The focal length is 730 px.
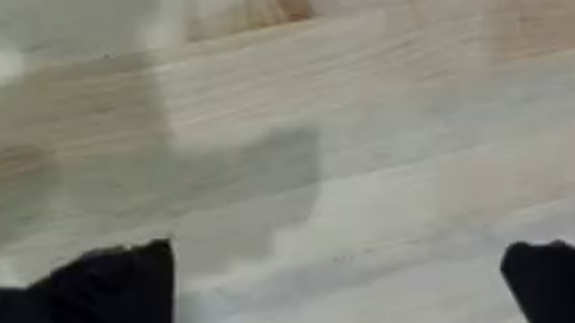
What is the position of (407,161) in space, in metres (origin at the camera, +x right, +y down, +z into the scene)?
(0.068, 0.001, 0.446)

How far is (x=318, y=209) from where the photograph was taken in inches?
16.90

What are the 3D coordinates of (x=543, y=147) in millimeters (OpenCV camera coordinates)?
(154, -8, 479)

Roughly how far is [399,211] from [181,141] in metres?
0.14

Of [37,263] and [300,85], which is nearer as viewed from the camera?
[37,263]

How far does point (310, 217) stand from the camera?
1.405ft

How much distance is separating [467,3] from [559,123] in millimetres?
99

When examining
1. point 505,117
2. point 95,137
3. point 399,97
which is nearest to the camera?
point 95,137

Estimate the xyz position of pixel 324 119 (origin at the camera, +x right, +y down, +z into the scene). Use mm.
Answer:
(20, -23, 423)

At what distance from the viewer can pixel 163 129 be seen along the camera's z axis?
1.274 ft

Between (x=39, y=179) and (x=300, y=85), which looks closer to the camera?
(x=39, y=179)

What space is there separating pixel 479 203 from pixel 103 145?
23.3 centimetres

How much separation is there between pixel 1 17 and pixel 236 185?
15.3 centimetres

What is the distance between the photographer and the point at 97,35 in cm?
36.9

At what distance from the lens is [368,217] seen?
0.44 metres

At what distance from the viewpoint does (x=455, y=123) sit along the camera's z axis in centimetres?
45.4

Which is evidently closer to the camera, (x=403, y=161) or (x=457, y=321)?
(x=403, y=161)

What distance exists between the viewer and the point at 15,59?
35.5 cm

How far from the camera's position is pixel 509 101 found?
1.527 feet

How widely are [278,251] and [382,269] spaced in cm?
6.9

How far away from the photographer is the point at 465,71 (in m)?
0.45

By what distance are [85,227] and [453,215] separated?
0.730 feet

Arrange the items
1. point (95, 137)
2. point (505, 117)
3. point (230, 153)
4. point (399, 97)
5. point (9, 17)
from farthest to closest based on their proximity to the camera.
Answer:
1. point (505, 117)
2. point (399, 97)
3. point (230, 153)
4. point (95, 137)
5. point (9, 17)
